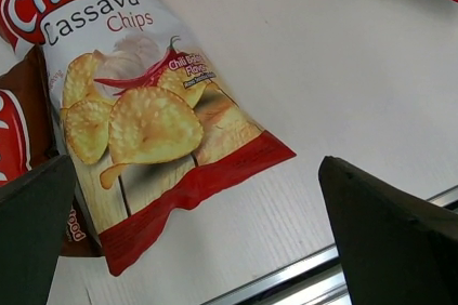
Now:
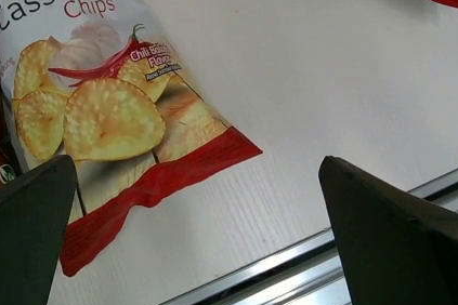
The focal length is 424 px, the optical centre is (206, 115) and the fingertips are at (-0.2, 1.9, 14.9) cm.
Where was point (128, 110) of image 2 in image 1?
[168, 116]
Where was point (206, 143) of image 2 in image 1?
[242, 146]
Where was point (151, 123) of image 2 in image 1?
[189, 128]
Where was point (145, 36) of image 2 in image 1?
[182, 46]
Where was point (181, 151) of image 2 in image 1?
[218, 154]
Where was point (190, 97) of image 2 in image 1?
[225, 103]
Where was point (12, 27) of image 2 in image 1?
[60, 42]
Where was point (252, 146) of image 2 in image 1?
[286, 149]
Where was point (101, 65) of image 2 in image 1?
[142, 74]
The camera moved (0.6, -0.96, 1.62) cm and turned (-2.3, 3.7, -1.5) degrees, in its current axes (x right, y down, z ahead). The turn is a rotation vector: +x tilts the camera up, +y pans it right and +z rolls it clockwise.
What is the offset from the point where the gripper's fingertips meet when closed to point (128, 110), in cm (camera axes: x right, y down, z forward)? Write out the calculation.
Match in image 1: (168, 116)
Lens distortion: small
Corrected for the turn = (168, 116) rotated by (2.3, -3.7, 1.5) degrees = (140, 98)
Shift in x = 140 - 128 = 12 px
Pixels from centre = 140 - 206 = -66 px
Depth = (focal length * move right - pixels from centre * move ahead) / shift = (424 * 0.6 - (-66) * 1.62) / 12 = (254.4 - (-106.92)) / 12 = 361.32 / 12 = 30.1 cm
Right of the camera = (x - centre x) * depth / focal length = (128 - 206) * 30.1 / 424 = -5.5 cm
Down from the camera = (y - centre y) * depth / focal length = (110 - 115) * 30.1 / 424 = -0.4 cm
From the fingertips = (right, down, depth) - fingertips = (-5.5, -0.4, 30.1) - (-0.2, 1.9, 14.9) = (-5.3, -2.3, 15.2) cm
Is that point where the fingertips would close? no
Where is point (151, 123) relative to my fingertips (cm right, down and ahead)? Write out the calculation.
Match in image 1: (189, 128)
Lens distortion: small
Corrected for the turn = (189, 128) rotated by (2.3, -3.7, 1.5) degrees = (161, 110)
Shift in y = 110 - 123 = -13 px
Pixels from centre = 110 - 115 = -5 px
Depth = (focal length * move down - pixels from centre * move ahead) / shift = (424 * (-0.96) - (-5) * 1.62) / (-13) = (-407.04 - (-8.1)) / (-13) = -398.94 / (-13) = 30.7 cm
Right of the camera = (x - centre x) * depth / focal length = (151 - 206) * 30.7 / 424 = -4.0 cm
Down from the camera = (y - centre y) * depth / focal length = (123 - 115) * 30.7 / 424 = 0.6 cm
From the fingertips = (right, down, depth) - fingertips = (-4.0, 0.6, 30.7) - (-0.2, 1.9, 14.9) = (-3.8, -1.3, 15.8) cm
Is that point where the fingertips would close? no
